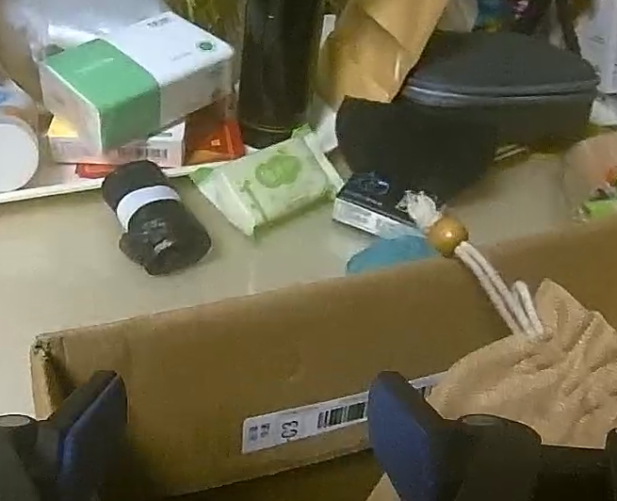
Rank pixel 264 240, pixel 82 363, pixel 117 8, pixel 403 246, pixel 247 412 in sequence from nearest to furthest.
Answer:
pixel 82 363
pixel 247 412
pixel 403 246
pixel 264 240
pixel 117 8

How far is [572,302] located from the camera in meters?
0.233

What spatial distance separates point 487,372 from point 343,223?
31.6 centimetres

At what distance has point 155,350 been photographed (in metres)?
0.201

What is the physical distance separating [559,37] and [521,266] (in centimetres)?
60.1

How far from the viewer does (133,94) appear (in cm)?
49.0

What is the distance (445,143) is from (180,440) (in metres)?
0.381

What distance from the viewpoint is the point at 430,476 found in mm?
107

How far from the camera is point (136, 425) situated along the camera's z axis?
21.2cm

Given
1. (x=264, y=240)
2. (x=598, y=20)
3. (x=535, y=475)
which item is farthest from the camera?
(x=598, y=20)

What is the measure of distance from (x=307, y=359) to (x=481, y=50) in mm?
483

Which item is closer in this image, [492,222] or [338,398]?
[338,398]

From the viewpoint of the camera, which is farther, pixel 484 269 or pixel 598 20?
pixel 598 20

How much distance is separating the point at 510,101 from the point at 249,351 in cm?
44.0

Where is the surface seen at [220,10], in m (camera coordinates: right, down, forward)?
(-0.081, -0.227, 0.633)

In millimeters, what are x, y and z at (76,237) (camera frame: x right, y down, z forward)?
(-164, -9, 478)

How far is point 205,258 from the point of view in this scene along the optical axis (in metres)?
0.482

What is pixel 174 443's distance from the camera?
0.222m

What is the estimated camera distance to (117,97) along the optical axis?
0.484 m

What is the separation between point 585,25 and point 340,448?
66.0 centimetres

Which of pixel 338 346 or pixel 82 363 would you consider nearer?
pixel 82 363

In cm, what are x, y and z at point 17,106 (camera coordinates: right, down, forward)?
(-22.8, -11.3, 50.9)

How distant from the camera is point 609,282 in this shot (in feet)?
0.939
